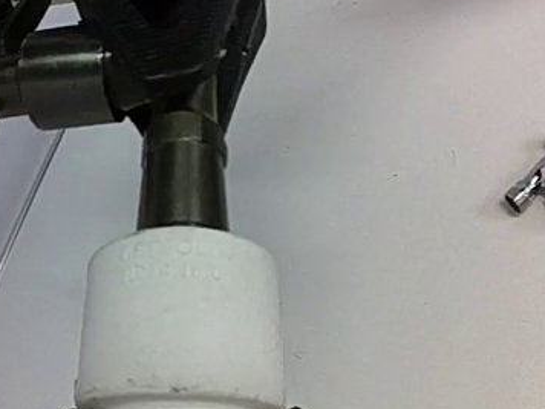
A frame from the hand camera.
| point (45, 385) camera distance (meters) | 0.504 |
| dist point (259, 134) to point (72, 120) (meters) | 0.405 |
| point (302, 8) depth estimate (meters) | 0.595 |
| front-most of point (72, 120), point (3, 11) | point (72, 120) |
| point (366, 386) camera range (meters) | 0.362 |
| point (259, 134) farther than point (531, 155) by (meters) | 0.150 |
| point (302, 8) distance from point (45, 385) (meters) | 0.523 |
